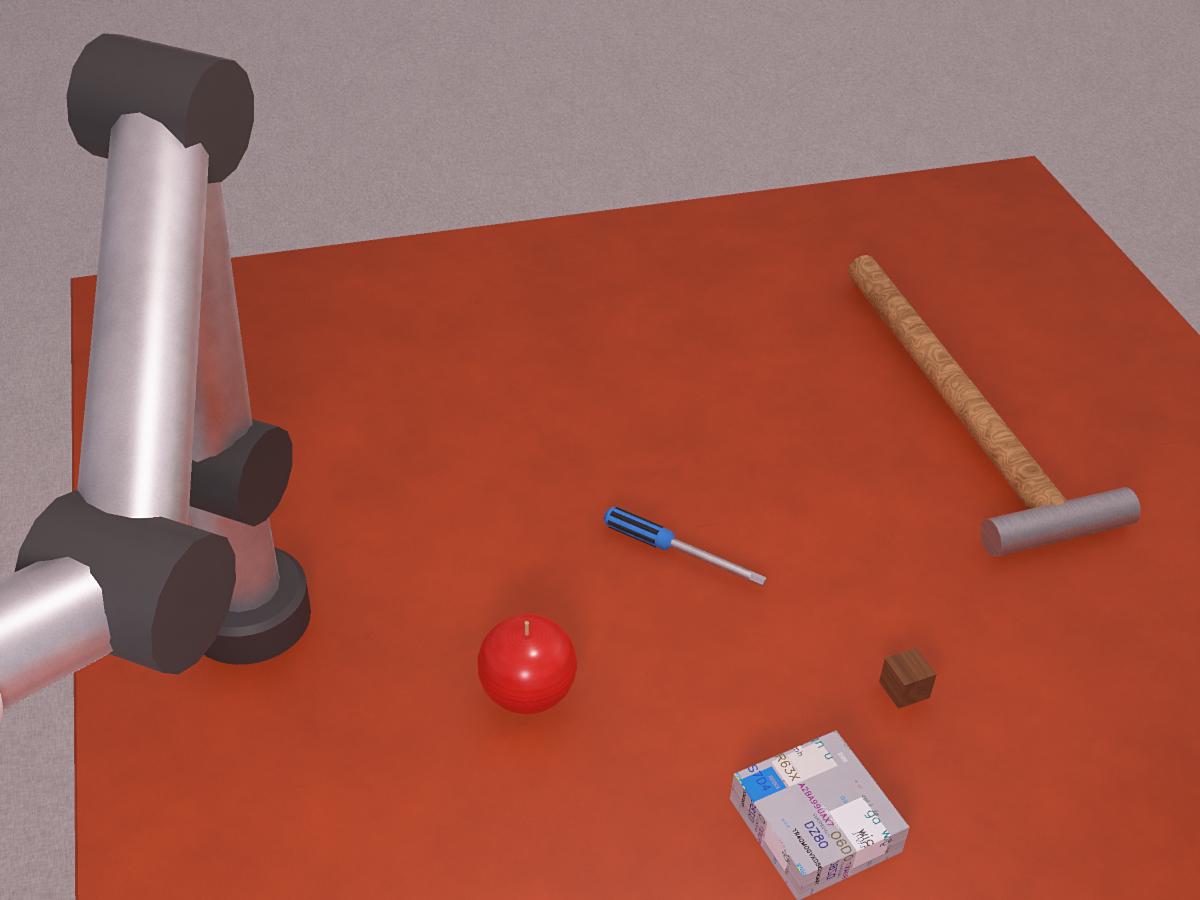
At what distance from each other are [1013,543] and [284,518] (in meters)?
0.50

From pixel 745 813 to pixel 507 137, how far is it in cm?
248.2

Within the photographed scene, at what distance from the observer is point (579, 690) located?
907 millimetres

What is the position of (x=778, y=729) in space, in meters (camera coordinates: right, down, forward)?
(0.109, 0.171, 0.889)

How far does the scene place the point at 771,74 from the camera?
337.8 cm

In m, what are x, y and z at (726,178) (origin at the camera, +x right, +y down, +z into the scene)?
(0.264, -0.567, 3.040)

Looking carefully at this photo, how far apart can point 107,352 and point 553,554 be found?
0.43m

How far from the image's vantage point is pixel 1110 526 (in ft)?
3.31

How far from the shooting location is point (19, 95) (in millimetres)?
3212

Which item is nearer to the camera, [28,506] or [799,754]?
[799,754]

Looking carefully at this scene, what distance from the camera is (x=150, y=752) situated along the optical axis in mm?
864

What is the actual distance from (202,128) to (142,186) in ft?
0.15

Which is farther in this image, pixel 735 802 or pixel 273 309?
pixel 273 309

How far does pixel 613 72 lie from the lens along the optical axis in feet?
11.04

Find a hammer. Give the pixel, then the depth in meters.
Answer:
(994, 437), 1.059 meters

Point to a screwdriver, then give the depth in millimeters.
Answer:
(668, 540), 989 millimeters

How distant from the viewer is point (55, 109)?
3.17m

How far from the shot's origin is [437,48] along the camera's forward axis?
3.43 meters
